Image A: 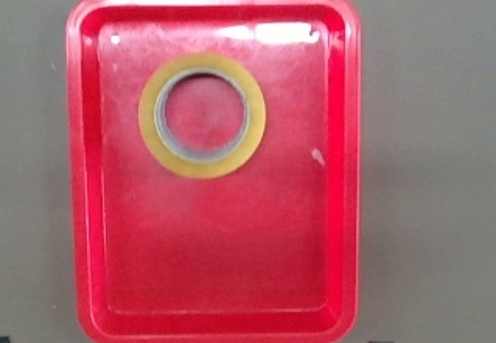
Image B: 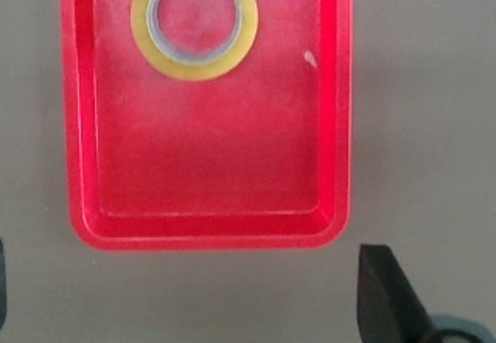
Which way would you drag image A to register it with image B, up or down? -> up
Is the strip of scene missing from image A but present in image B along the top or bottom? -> bottom
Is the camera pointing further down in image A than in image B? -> no
